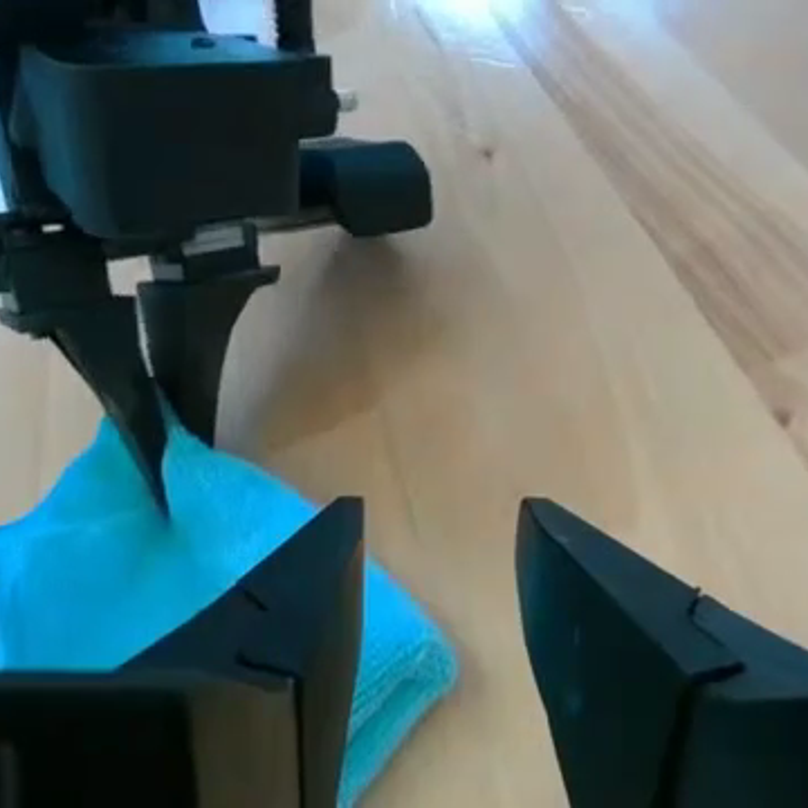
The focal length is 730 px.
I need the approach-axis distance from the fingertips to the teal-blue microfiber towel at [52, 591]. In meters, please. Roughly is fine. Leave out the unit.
0.09

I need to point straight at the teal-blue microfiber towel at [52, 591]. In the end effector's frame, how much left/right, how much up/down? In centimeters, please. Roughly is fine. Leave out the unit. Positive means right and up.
-11, -7

